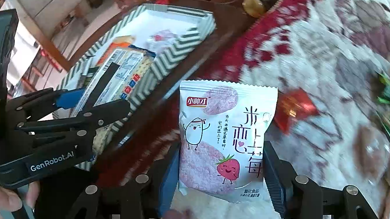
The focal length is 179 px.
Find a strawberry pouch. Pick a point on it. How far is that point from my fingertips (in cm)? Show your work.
Where the fingertips would meet: pixel (222, 152), depth ~ 12.9 cm
Strawberry pouch: pixel (226, 136), depth ~ 10.7 cm
Ahead = object depth - fingertip depth = 10.7 - 12.9 = -2.2 cm
Right of the fingertips ~ 0.2 cm
Down from the fingertips ~ -1.6 cm
Distance = sqrt(ahead**2 + right**2 + down**2) = sqrt((-2.2)**2 + 0.2**2 + (-1.6)**2) = 2.7 cm
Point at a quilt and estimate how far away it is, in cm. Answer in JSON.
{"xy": [325, 53], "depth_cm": 25.9}
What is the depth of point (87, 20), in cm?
154.0
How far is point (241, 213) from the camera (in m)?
0.165
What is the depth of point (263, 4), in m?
0.502
